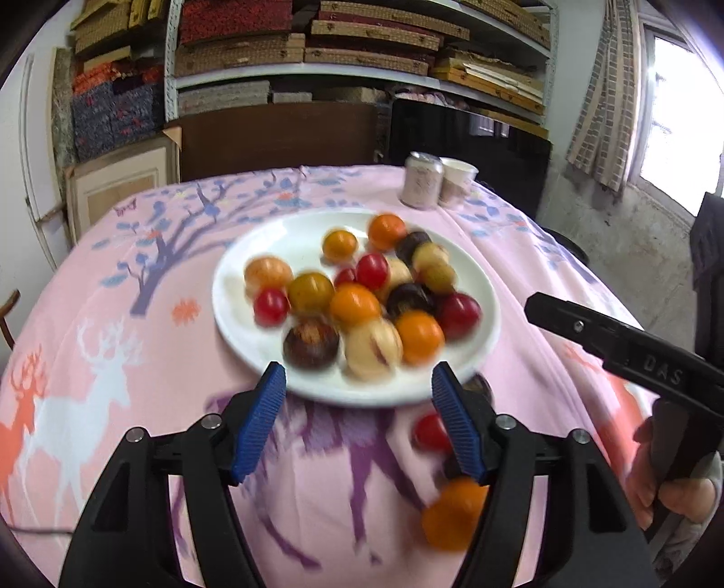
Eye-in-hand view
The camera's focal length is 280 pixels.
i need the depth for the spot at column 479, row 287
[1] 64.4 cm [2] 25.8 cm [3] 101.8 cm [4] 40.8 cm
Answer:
2
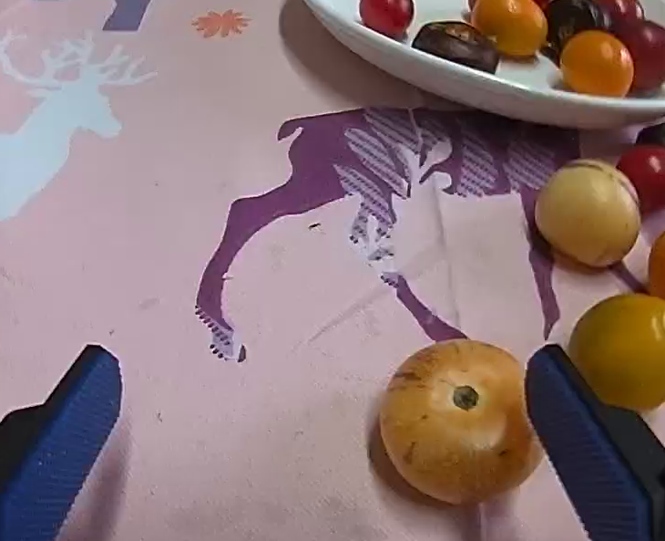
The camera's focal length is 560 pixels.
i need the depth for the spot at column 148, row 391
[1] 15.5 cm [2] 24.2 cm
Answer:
1
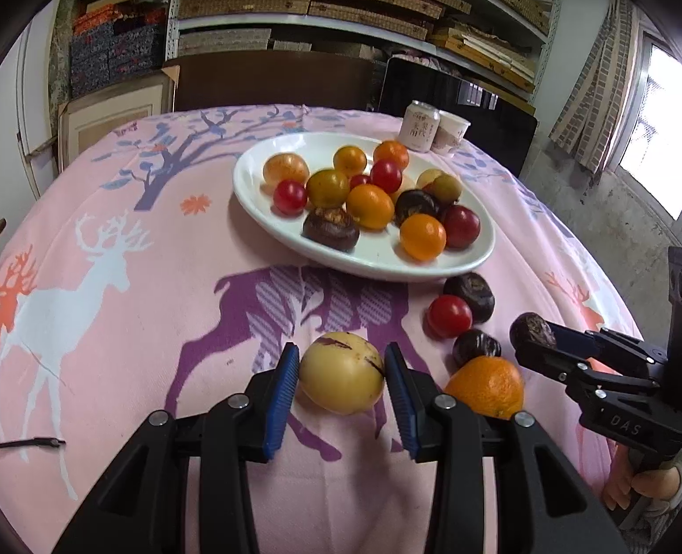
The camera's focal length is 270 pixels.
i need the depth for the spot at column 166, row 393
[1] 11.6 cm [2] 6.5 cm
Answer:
1
